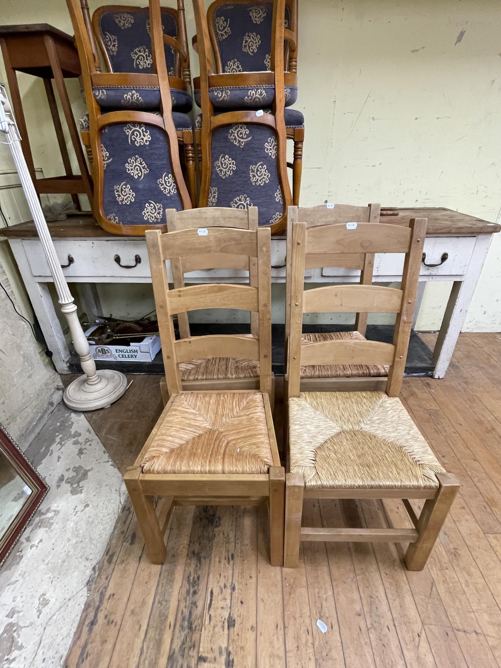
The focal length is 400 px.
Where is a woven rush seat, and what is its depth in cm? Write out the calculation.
Pixel: (358, 443)
Opposite edges: (290, 424), (443, 469)
Size in the image = sqrt((443 - 290)^2 + (469 - 424)^2) = 159 px
True size ≈ 43.7 cm
Depth = focal length * true size / size in the image = 400 * 43.7 / 159 = 109.9 cm
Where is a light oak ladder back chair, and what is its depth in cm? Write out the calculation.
Pixel: (358, 419)
Opposite edges: (345, 226), (366, 539)
Size in the image = sqrt((366 - 345)^2 + (539 - 226)^2) = 314 px
True size ≈ 87.2 cm
Depth = focal length * true size / size in the image = 400 * 87.2 / 314 = 111.1 cm
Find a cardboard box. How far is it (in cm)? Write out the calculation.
Pixel: (125, 350)
Opposite edges: (89, 347), (158, 350)
Size in the image = sqrt((158 - 89)^2 + (350 - 347)^2) = 69 px
True size ≈ 35.0 cm
Depth = focal length * true size / size in the image = 400 * 35.0 / 69 = 202.9 cm
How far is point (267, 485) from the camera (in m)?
1.009
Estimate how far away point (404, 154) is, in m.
1.909
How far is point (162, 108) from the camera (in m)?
1.413
